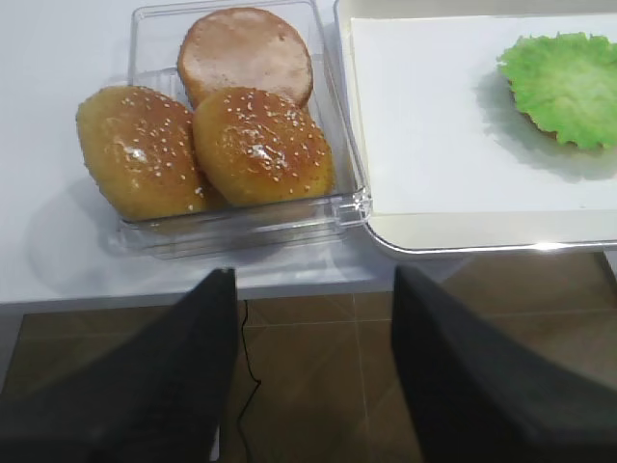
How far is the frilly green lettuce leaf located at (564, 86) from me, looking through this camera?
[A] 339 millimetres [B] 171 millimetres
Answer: [A]
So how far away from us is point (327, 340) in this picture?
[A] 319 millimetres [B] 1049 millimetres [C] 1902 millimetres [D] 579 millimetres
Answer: [B]
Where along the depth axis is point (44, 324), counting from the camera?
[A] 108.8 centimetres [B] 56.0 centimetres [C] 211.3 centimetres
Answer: [A]
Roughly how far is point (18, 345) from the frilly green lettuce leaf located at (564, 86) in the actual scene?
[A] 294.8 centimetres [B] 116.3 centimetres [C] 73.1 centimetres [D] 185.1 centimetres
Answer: [B]
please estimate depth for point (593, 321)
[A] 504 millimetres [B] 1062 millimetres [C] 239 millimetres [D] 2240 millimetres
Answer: [B]
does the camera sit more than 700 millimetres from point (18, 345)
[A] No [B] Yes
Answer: [B]
